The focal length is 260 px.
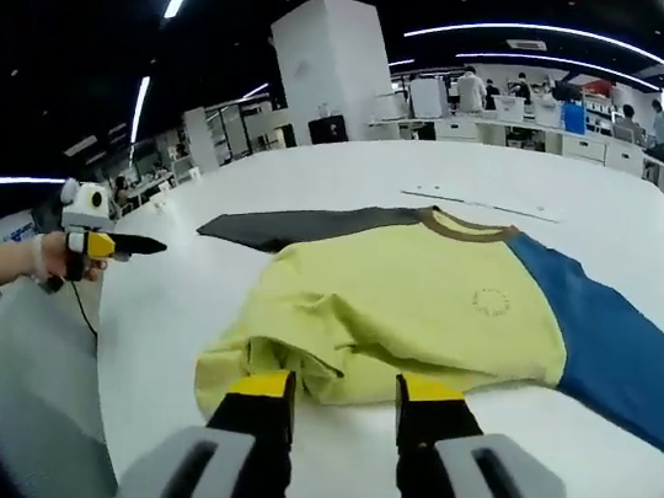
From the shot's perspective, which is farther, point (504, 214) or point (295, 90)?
point (295, 90)

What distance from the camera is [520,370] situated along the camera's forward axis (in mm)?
121

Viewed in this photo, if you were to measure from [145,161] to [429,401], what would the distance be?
636.3 centimetres

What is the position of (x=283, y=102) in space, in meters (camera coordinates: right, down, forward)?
(-0.669, -1.971, 3.051)

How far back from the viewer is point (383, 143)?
1.02 m

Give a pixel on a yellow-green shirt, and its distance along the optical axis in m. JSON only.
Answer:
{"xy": [424, 308], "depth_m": 0.201}

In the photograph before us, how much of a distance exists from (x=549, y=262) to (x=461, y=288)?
0.381 feet

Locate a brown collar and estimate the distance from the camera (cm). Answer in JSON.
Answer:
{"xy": [469, 229], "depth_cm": 29.3}

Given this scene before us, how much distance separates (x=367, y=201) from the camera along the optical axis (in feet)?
1.50

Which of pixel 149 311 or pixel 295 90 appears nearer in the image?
pixel 149 311

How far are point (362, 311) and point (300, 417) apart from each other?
0.304 ft

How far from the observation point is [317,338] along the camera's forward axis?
0.16 metres

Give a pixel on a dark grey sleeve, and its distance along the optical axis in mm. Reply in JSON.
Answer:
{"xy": [301, 228], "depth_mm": 402}

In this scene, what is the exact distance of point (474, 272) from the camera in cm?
22.6

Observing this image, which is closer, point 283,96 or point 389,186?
point 389,186

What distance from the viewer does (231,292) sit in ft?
0.96

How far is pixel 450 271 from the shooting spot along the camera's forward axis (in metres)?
0.23

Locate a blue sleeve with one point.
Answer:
(621, 357)

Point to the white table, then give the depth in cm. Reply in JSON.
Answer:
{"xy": [154, 308], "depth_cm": 29.4}

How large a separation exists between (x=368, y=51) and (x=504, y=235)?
10.664 feet

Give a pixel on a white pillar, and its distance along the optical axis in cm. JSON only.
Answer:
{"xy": [332, 62], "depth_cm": 228.0}

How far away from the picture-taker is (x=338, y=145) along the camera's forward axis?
1.16 meters

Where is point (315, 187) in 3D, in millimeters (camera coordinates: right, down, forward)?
(-40, -145, 600)
